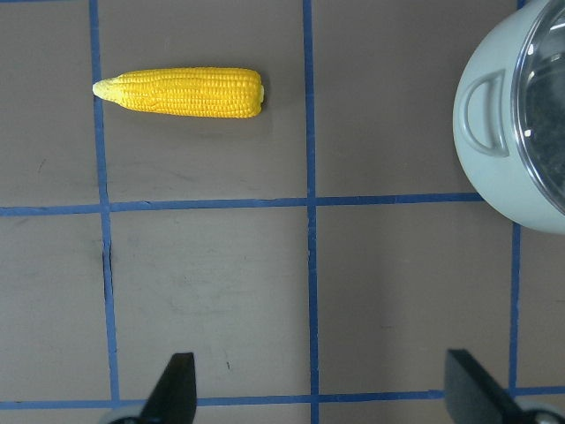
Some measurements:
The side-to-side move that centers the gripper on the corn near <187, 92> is 11.3 cm left.
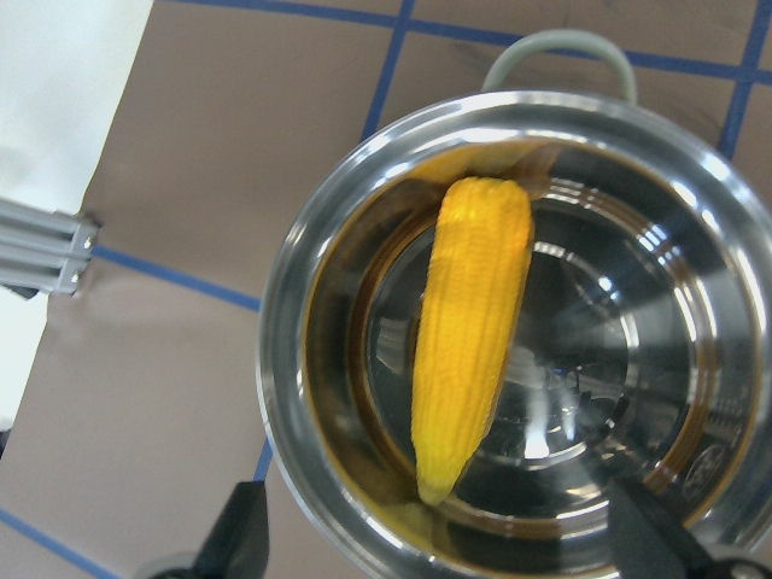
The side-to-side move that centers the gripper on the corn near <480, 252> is 3.3 cm right.
